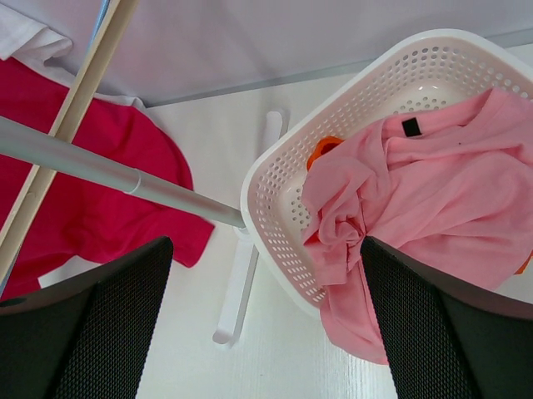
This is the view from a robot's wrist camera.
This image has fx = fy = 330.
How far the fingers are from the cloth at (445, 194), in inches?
About 9 inches from the cloth at (445, 194).

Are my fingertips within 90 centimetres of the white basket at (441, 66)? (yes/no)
Yes

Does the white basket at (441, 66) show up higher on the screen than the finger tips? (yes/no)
Yes.

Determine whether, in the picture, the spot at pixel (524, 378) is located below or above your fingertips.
In the picture, the spot at pixel (524, 378) is below the fingertips.

